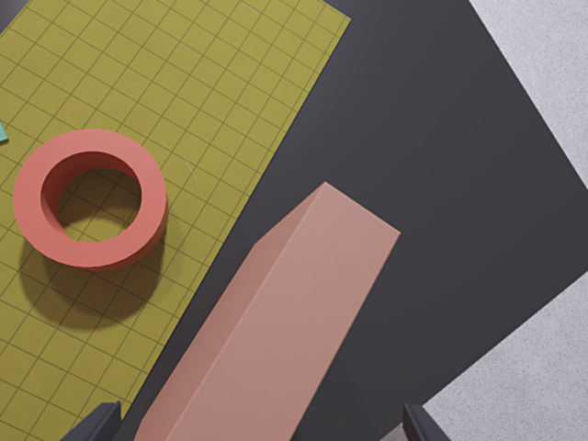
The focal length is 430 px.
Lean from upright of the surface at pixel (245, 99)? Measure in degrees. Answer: 90
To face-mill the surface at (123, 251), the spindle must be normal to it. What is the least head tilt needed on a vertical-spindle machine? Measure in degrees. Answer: 1
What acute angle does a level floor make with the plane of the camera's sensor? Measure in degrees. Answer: 17
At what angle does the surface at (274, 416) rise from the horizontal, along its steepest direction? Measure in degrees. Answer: 0
